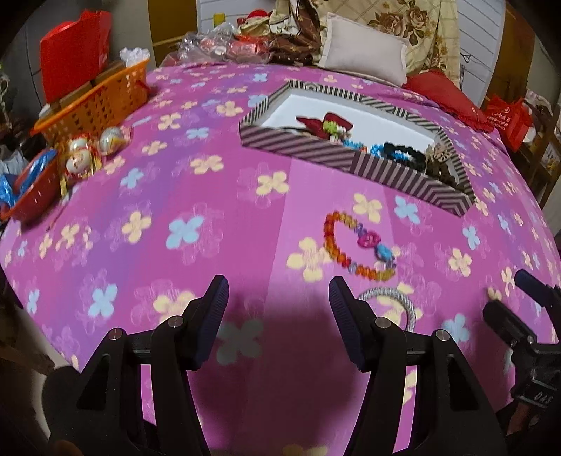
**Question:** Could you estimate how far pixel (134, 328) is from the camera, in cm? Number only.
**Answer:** 13.7

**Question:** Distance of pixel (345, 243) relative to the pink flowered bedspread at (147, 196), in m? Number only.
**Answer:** 0.224

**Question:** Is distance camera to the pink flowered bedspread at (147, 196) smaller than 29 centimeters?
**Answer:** yes

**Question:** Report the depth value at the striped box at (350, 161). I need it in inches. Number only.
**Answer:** 9.2

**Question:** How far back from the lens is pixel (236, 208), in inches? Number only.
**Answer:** 8.4

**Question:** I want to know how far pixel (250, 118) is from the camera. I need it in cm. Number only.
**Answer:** 26.4

